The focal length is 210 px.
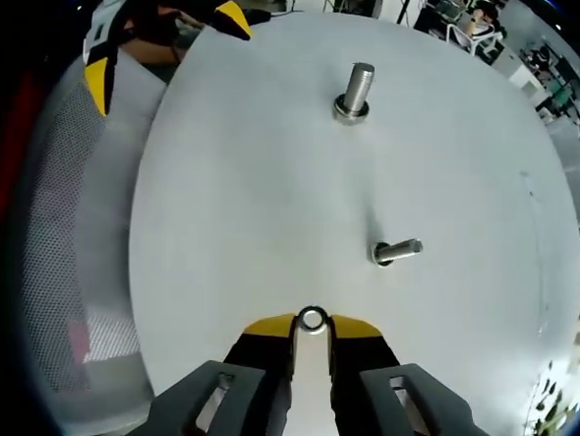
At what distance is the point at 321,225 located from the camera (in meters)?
0.165

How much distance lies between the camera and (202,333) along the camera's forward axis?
0.472 feet

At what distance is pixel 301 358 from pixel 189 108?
0.933ft

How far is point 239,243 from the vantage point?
16.3cm

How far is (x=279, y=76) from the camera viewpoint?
21.6 cm

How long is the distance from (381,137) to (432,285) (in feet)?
0.501

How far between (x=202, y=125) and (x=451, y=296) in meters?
0.309

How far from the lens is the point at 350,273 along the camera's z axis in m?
0.154

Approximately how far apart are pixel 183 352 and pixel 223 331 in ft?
0.165

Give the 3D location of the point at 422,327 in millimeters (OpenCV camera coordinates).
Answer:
(115, 96, 138)

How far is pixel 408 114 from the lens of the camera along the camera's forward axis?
198mm

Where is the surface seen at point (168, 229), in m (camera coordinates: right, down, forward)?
(-0.112, 0.010, 0.168)

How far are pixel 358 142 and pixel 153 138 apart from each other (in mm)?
231

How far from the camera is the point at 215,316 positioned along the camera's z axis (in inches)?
5.81

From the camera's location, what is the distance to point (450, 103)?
0.210m

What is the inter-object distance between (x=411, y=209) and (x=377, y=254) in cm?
6.0

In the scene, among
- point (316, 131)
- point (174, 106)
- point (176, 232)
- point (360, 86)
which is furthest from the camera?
point (174, 106)

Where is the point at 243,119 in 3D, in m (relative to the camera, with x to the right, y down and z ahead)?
(-0.050, -0.102, 0.196)

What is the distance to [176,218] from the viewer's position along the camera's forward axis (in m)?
0.170

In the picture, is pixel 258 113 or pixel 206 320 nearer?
pixel 206 320

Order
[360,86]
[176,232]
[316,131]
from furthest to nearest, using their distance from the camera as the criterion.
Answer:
[316,131] > [176,232] > [360,86]

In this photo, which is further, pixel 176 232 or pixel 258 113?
pixel 258 113

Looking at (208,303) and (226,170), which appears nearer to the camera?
(208,303)
